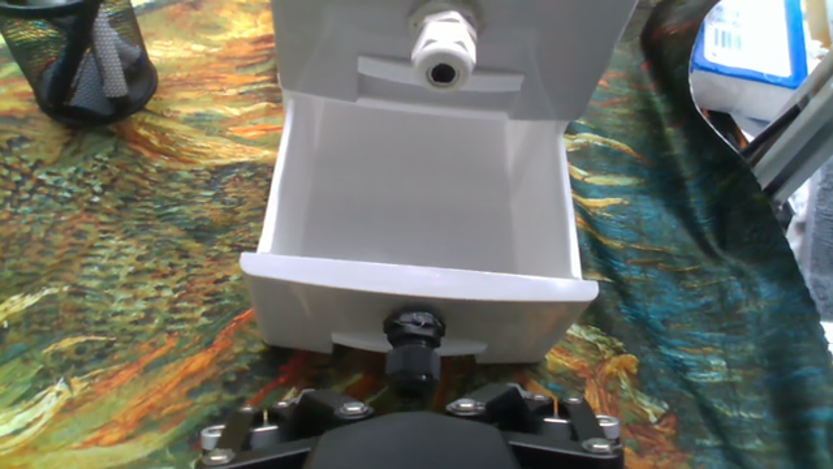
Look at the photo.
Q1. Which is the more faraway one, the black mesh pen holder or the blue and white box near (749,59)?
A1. Looks like the blue and white box.

